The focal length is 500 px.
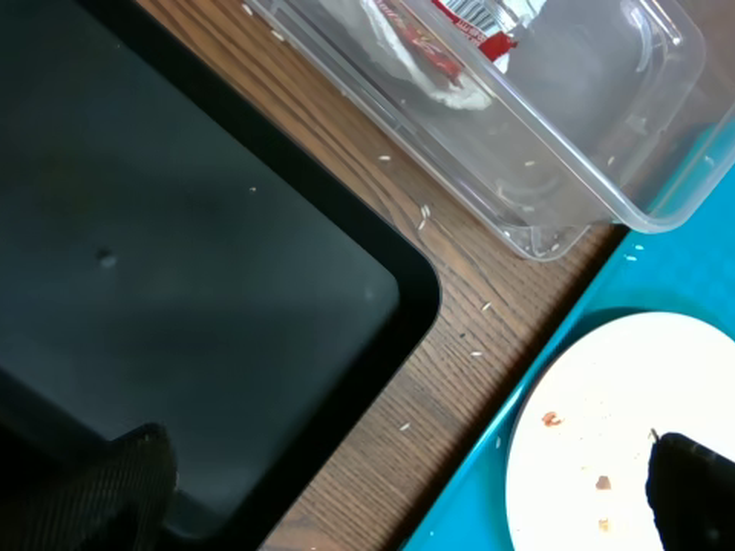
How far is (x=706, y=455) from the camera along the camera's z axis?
0.08 meters

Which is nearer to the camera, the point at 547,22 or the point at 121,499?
the point at 121,499

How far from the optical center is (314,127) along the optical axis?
0.861 ft

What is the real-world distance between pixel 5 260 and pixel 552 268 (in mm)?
274

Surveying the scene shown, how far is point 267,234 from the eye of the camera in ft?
0.84

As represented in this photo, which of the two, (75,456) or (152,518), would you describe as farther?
(75,456)

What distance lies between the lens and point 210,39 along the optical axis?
25.4 cm

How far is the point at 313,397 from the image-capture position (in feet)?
0.85

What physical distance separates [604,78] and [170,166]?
251mm

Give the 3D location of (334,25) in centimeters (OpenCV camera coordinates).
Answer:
(-1.6, -12.3, 24.7)

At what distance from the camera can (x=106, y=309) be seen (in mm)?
244

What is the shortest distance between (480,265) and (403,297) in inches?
1.91

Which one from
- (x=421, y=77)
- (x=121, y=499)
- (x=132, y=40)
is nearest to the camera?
(x=121, y=499)

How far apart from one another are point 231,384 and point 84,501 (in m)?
0.18

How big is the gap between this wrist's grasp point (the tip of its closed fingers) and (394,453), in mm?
183

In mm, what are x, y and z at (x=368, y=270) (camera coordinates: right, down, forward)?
(1, -3, 264)

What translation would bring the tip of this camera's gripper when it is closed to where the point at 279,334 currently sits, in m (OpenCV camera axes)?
(-0.052, -0.004, 0.161)

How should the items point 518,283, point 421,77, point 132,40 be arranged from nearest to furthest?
point 421,77, point 132,40, point 518,283

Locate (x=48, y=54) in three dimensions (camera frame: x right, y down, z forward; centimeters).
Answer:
(-14.5, -10.1, 24.0)

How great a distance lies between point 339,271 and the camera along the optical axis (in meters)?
0.26

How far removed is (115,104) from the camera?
0.24m

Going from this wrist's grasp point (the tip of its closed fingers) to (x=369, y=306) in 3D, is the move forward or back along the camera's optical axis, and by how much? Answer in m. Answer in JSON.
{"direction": "forward", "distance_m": 0.169}

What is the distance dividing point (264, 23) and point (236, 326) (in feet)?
0.51

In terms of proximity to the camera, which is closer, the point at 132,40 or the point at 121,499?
the point at 121,499

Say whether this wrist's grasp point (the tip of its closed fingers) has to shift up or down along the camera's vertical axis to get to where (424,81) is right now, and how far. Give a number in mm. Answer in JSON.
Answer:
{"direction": "up", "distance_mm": 122}

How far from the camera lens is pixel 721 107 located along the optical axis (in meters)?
0.29

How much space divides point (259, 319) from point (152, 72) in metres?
0.13
